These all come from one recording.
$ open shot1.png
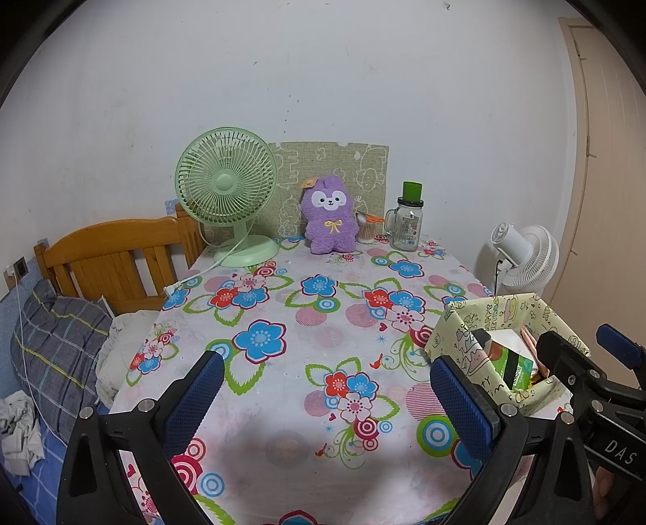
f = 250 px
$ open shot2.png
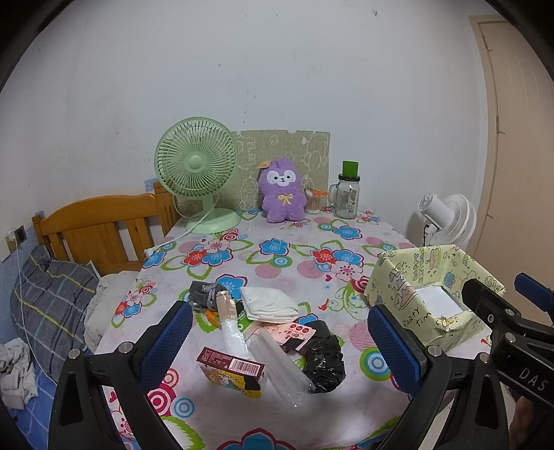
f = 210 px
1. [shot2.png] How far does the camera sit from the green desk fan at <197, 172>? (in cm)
46.9 cm
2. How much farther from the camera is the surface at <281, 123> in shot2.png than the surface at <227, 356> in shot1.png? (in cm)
31.1 cm
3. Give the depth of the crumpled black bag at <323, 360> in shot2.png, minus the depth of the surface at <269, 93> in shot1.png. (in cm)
-30.6 cm
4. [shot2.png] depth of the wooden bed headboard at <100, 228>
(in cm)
65.5 cm
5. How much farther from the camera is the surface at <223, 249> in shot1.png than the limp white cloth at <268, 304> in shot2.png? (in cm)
31.9 cm
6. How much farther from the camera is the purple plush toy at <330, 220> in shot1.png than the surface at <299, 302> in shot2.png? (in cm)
26.0 cm
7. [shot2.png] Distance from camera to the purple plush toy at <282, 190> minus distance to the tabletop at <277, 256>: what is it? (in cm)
15.1 cm
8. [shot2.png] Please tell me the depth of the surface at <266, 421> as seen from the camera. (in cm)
17.1 cm
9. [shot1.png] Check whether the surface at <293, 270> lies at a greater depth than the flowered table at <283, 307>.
yes
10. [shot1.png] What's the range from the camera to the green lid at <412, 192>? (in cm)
58.5 cm
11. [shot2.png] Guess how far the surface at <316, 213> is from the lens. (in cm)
71.8 cm
